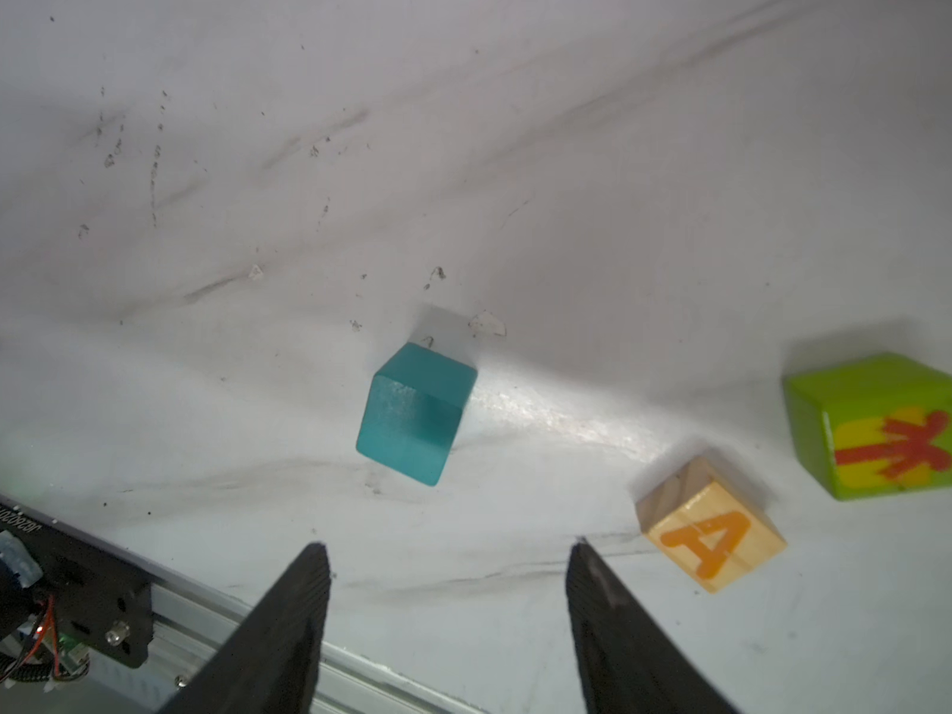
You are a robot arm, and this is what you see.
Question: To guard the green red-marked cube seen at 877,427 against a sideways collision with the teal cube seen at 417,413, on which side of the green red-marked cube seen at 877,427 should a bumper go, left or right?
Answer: Left.

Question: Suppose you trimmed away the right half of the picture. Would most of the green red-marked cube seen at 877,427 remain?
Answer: No.

